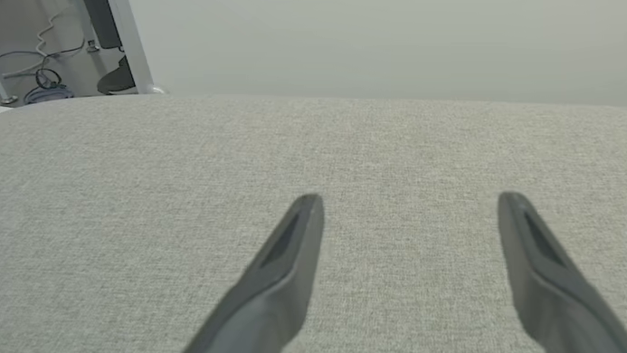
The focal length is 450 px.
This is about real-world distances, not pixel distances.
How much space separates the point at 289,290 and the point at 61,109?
41.0 cm

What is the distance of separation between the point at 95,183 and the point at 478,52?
48.2cm

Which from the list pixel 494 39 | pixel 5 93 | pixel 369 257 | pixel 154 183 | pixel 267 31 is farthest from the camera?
pixel 5 93

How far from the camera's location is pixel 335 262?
8.82 inches

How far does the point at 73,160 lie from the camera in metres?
0.33

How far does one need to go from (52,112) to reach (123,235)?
0.703 ft

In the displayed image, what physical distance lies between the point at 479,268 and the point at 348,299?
0.07 metres

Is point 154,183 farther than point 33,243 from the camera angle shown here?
Yes

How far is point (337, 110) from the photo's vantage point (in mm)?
374

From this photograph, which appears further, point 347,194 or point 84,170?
point 84,170

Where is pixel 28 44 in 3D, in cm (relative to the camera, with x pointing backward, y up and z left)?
(-162.8, 44.2, 94.2)

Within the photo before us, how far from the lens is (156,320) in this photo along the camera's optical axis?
211mm

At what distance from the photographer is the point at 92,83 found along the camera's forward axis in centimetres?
132.0

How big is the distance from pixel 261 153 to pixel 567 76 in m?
0.48

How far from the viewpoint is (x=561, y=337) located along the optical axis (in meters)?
0.07

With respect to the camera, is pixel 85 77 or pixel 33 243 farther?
pixel 85 77

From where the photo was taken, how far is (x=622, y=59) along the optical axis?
53.6cm

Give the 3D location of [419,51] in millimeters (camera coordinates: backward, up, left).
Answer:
(-589, 173, -145)

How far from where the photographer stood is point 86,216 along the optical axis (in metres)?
0.28

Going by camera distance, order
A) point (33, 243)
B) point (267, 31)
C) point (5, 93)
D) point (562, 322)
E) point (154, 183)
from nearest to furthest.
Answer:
point (562, 322)
point (33, 243)
point (154, 183)
point (267, 31)
point (5, 93)

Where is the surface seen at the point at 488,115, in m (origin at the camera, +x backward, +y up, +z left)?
(-0.352, 0.052, -0.146)

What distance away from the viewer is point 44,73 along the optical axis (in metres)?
1.38

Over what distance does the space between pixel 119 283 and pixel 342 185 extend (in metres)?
0.13
